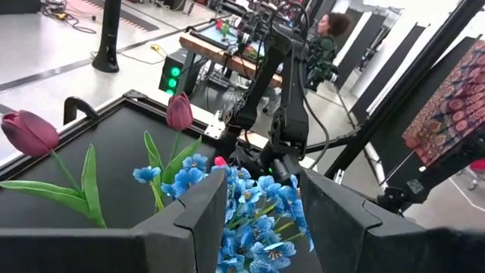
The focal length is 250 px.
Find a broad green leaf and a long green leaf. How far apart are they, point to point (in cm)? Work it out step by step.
Broad green leaf: pixel (63, 196), depth: about 27.9 cm
Long green leaf: pixel (88, 179), depth: about 29.9 cm
Offset across the image: about 2.3 cm
Depth offset = 29.9 - 27.9 = 2.0 cm
Total distance = sqrt(offset across the image^2 + depth offset^2) = sqrt(2.3^2 + 2.0^2) = 3.0 cm
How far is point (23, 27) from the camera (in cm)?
266.7
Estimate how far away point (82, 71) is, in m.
2.46
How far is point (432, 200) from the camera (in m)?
3.14
